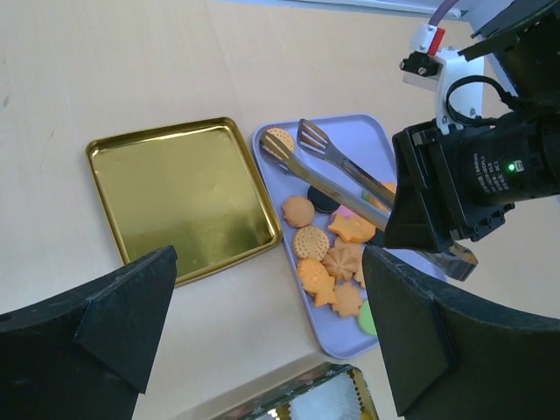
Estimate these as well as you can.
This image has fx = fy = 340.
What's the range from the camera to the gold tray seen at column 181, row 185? Approximately 38.9 cm.
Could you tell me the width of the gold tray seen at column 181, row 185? Approximately 17.6 cm.
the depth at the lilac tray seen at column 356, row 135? Approximately 51.2 cm.
